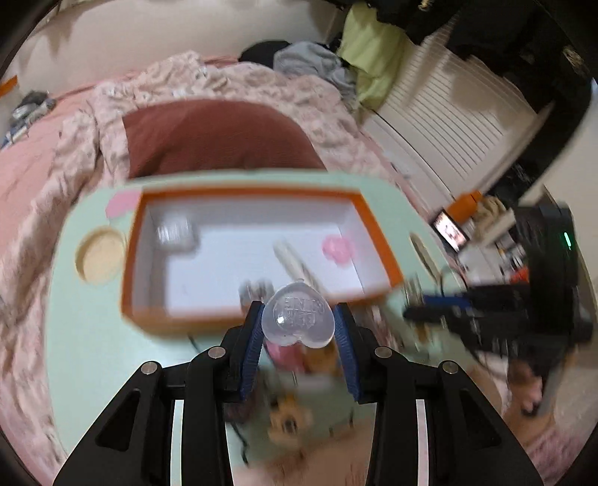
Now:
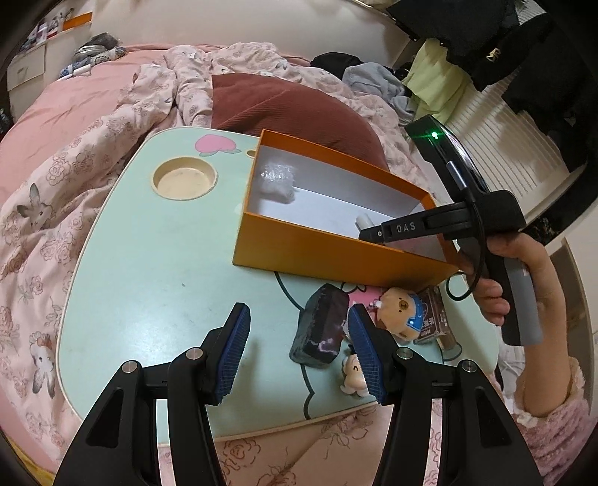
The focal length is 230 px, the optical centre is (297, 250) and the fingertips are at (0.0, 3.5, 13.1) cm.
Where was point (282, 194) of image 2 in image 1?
[186, 248]
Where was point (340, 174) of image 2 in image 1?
[245, 204]
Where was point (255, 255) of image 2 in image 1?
[157, 330]
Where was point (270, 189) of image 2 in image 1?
[171, 246]
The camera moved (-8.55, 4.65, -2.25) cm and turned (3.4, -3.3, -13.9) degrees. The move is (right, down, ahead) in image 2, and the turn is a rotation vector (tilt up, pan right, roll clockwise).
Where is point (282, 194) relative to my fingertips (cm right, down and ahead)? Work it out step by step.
In image 1: (186, 248)
Lens distortion: too large to triangulate
Estimated depth ≈ 25.5 cm
Right of the camera = (x - centre x) × depth / focal length = (282 - 297) × 25.5 / 230 = -1.7 cm
Down from the camera = (y - centre y) × depth / focal length = (194 - 250) × 25.5 / 230 = -6.2 cm
From the fingertips = (right, down, depth) - fingertips = (-1.7, -6.2, 25.5) - (0.0, 3.5, 13.1) = (-1.7, -9.7, 12.4) cm
Between the fingers? no
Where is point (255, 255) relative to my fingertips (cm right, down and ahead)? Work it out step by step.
In image 1: (157, 330)
Lens distortion: too large to triangulate
Estimated depth ≈ 18.4 cm
Right of the camera = (x - centre x) × depth / focal length = (255 - 297) × 18.4 / 230 = -3.4 cm
Down from the camera = (y - centre y) × depth / focal length = (255 - 250) × 18.4 / 230 = 0.4 cm
From the fingertips = (right, down, depth) - fingertips = (-3.4, 0.4, 18.4) - (0.0, 3.5, 13.1) = (-3.4, -3.1, 5.3) cm
Between the fingers? no
